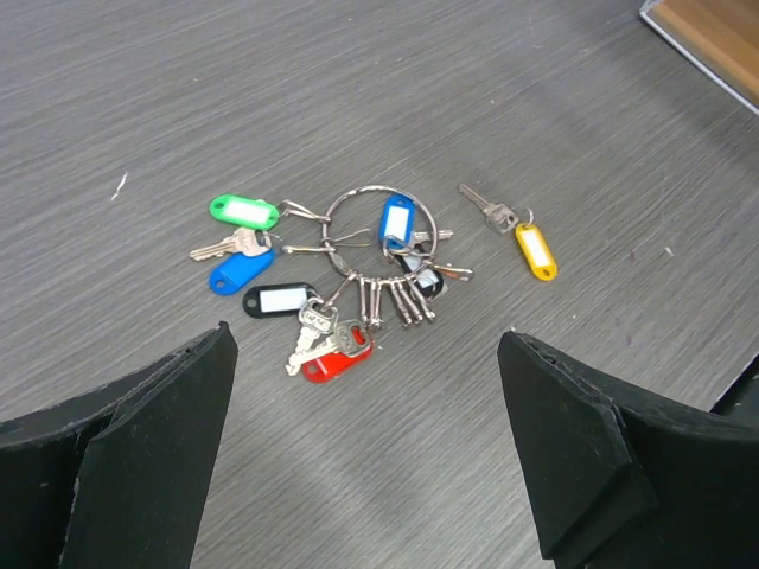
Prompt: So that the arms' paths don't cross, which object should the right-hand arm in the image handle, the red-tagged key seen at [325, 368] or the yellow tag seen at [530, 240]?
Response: the yellow tag

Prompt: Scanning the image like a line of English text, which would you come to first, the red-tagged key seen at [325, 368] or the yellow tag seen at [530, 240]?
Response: the red-tagged key

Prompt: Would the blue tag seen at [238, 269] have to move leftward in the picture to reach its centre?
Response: no

